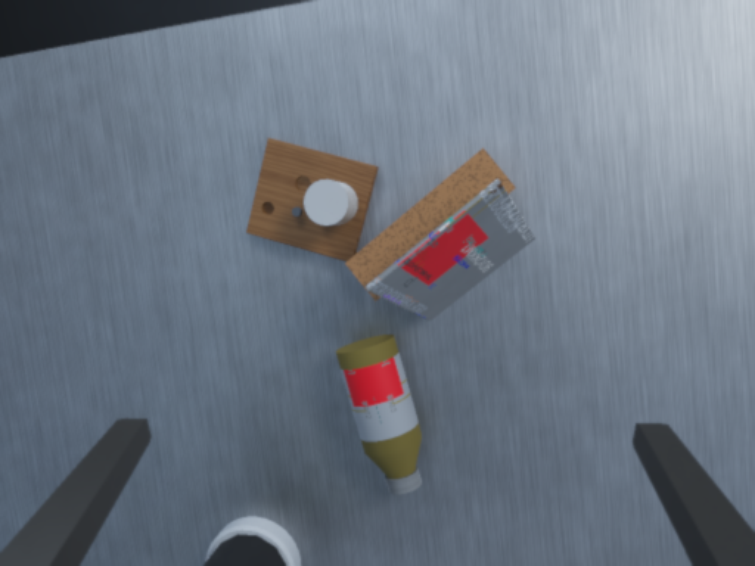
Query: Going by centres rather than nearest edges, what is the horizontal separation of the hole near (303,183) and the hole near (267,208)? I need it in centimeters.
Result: 3.9 cm
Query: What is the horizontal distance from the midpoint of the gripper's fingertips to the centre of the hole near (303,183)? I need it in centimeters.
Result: 15.3 cm
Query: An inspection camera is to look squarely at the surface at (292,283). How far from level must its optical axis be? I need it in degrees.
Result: 90 deg
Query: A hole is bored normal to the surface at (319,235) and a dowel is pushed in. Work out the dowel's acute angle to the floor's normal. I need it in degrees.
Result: 0 deg
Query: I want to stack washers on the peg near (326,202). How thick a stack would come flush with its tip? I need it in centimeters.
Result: 3.9 cm
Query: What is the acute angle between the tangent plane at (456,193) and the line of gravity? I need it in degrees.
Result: 90 deg
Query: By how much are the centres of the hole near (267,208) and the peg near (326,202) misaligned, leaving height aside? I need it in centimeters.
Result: 6.3 cm
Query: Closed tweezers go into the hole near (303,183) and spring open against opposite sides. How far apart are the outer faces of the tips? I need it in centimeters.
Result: 1.4 cm
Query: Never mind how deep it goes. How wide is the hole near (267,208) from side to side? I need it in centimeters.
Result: 1.2 cm
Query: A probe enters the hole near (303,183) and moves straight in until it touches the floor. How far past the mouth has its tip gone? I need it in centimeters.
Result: 0.4 cm
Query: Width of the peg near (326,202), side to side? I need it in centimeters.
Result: 3.7 cm
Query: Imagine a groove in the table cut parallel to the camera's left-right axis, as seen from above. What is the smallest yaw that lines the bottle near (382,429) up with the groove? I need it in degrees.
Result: 74 deg
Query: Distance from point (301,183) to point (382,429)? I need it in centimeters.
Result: 22.4 cm
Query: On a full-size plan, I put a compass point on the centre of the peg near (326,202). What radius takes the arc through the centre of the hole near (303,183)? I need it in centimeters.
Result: 3.5 cm
